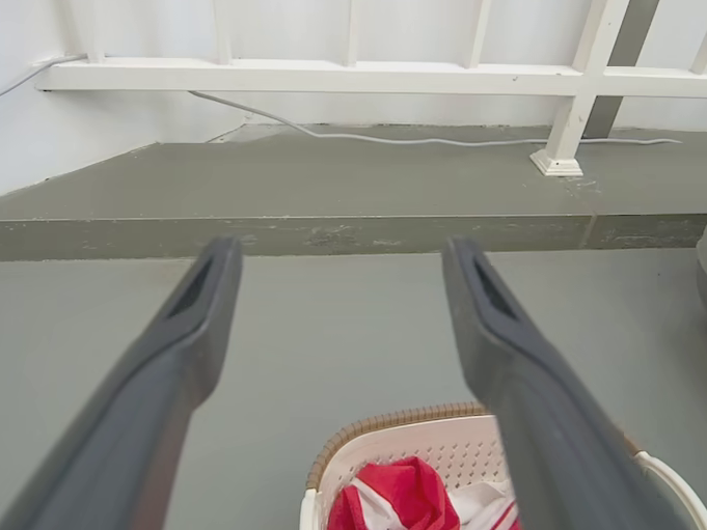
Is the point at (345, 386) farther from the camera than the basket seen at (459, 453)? Yes
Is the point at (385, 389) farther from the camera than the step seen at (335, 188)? No
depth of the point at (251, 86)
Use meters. 0.751 m
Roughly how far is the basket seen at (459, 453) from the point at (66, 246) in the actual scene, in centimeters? 62.9 cm
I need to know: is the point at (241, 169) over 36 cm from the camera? Yes
